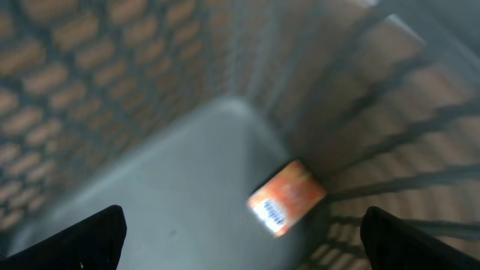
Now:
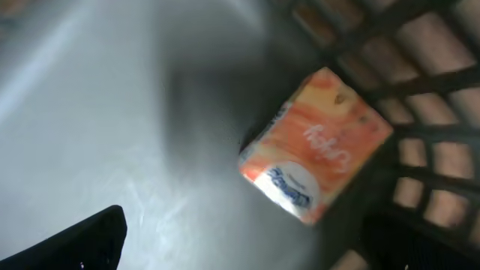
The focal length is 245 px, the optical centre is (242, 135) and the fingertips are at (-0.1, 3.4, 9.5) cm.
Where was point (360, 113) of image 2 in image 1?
[310, 182]
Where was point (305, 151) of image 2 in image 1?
[281, 196]
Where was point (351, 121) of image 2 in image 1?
[305, 185]
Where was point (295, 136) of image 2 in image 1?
[276, 189]
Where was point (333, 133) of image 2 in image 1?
[296, 190]
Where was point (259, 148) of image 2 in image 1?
[258, 193]
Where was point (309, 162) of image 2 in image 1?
[283, 202]
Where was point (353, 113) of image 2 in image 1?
[306, 182]
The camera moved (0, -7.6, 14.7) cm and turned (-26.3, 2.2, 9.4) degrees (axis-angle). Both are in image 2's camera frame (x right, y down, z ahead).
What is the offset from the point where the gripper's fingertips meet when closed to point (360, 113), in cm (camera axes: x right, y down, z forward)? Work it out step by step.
In image 1: (310, 182)
Lens distortion: small
Without the rotation = (310, 182) rotated by (26.3, -2.2, -9.4) degrees = (299, 56)
Disparity in x = 299 - 360 = -61 px
Pixels from centre = 299 - 242 = 57 px
Depth = (focal length * move right - pixels from centre * move ahead) / disparity = (245 * 0 - 57 * 14.7) / (-61) = (0 - 837.9) / (-61) = -837.9 / (-61) = 13.7 cm
Right of the camera = (x - centre x) * depth / focal length = (360 - 242) * 13.7 / 245 = 6.6 cm
Down from the camera = (y - centre y) * depth / focal length = (113 - 135) * 13.7 / 245 = -1.2 cm
Offset = (right, down, depth) - fingertips = (6.6, -1.2, 13.7) - (-0.1, 3.4, 9.5) = (6.7, -4.6, 4.2) cm
Between the fingers? no
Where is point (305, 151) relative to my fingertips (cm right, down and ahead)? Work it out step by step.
In image 1: (281, 196)
Lens distortion: small
Without the rotation = (281, 196) rotated by (26.3, -2.2, -9.4) degrees = (271, 76)
Disparity in y = 76 - 151 = -75 px
Pixels from centre = 76 - 135 = -59 px
Depth = (focal length * move down - pixels from centre * move ahead) / disparity = (245 * (-7.6) - (-59) * 14.7) / (-75) = (-1862 - (-867.3)) / (-75) = -994.7 / (-75) = 13.3 cm
Right of the camera = (x - centre x) * depth / focal length = (305 - 242) * 13.3 / 245 = 3.4 cm
Down from the camera = (y - centre y) * depth / focal length = (151 - 135) * 13.3 / 245 = 0.9 cm
Offset = (right, down, depth) - fingertips = (3.4, 0.9, 13.3) - (-0.1, 3.4, 9.5) = (3.5, -2.5, 3.8) cm
Between the fingers? no
